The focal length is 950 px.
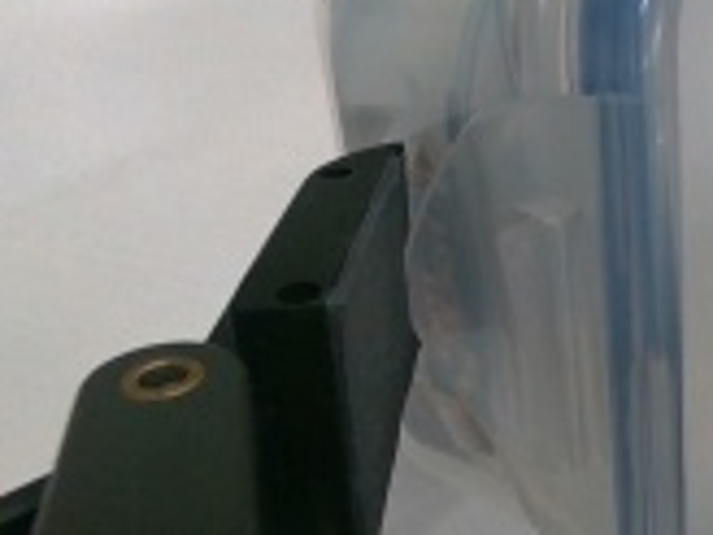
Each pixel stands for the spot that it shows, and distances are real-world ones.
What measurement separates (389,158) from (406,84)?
0.016 meters

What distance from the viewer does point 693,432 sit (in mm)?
114

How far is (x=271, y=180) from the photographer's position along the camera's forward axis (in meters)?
0.194

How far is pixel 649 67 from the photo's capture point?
0.088 m

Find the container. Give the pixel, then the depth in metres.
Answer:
[710, 163], 0.101 metres

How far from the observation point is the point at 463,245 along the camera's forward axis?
11.7 centimetres

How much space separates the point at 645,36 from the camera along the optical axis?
0.288 feet

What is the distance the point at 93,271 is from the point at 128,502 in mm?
112

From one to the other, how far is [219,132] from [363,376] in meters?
0.117

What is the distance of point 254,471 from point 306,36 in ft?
0.533

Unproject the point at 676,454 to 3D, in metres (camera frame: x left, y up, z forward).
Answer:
(-0.037, -0.022, 0.105)

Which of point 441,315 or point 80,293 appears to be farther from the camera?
point 80,293

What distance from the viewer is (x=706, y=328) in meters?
0.109

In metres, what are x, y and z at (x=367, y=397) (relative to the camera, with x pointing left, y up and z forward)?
(-0.001, -0.012, 0.089)

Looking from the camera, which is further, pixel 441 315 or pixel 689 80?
pixel 441 315

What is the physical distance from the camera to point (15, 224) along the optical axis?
172 mm

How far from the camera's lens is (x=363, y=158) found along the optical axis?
0.111 m

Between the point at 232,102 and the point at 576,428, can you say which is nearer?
the point at 576,428
